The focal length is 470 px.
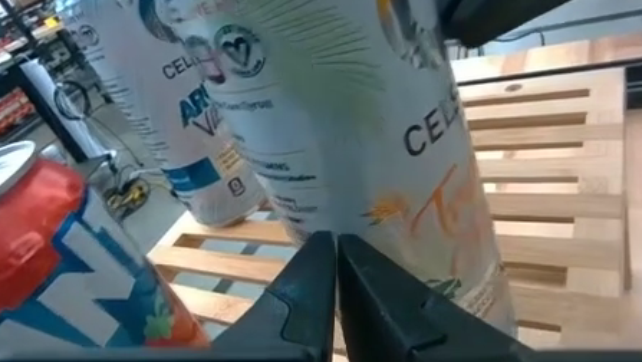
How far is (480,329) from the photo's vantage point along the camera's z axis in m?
0.064

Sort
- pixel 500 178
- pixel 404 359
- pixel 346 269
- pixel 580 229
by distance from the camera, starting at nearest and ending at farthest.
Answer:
pixel 404 359 → pixel 346 269 → pixel 580 229 → pixel 500 178

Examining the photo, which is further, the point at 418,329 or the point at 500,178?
the point at 500,178

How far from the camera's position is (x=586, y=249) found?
0.606 ft

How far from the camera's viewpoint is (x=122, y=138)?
3466 mm

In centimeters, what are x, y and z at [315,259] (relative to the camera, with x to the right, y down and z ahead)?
(-0.1, 1.5, 8.9)

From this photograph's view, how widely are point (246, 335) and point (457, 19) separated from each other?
3.66 inches

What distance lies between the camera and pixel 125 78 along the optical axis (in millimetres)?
230

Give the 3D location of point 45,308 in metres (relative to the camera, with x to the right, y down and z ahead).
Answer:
(-0.068, 0.032, 0.111)

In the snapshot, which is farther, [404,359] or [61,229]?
[61,229]

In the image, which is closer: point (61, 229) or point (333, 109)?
point (333, 109)

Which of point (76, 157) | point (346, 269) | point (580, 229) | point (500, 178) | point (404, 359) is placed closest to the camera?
point (404, 359)

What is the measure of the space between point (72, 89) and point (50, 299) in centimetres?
358.3

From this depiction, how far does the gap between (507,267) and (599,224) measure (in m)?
0.040

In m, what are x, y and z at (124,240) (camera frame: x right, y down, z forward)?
(-0.060, 0.018, 0.138)

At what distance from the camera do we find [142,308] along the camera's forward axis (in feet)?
0.446

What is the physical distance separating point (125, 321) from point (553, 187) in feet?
0.622

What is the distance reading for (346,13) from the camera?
0.083 m

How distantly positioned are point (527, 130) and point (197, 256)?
19.9cm

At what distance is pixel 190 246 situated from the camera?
0.290 meters

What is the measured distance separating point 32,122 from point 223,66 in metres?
4.456

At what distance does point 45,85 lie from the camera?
2.992m

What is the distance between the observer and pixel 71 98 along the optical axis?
312.8 cm
